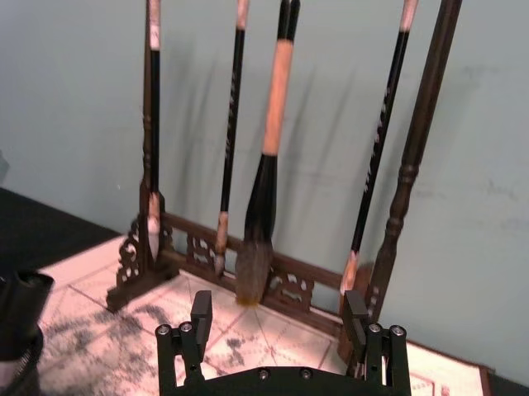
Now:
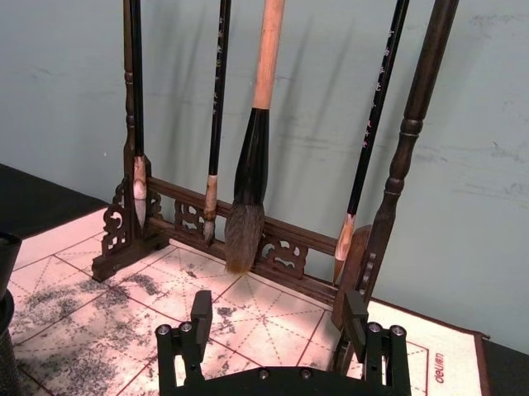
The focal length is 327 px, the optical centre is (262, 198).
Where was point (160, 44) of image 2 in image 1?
[175, 86]
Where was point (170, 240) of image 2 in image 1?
[181, 270]
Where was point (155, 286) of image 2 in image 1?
[167, 317]
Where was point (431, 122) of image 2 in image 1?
[429, 160]
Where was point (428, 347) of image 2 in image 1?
[434, 381]
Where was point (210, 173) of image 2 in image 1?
[221, 211]
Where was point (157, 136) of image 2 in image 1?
[169, 171]
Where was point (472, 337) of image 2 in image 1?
[477, 370]
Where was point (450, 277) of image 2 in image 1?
[454, 310]
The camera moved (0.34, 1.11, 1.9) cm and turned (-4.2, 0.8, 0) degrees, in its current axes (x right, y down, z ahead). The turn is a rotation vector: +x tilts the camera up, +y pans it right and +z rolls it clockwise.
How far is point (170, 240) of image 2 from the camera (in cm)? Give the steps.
Match in image 1: (181, 270)
Lens distortion: small
Without the rotation = (181, 270) rotated by (4.2, -0.8, 0) degrees = (177, 245)
Shift in x = 177 − 170 = 7 px, too small to triangulate
Depth by eye ≈ 43.7 cm
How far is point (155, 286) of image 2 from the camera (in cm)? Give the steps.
Match in image 1: (167, 317)
Lens distortion: small
Without the rotation = (167, 317) rotated by (4.2, -0.8, 0) degrees = (164, 291)
Shift in x = 164 − 155 = 9 px, too small to triangulate
Depth by eye ≈ 34.9 cm
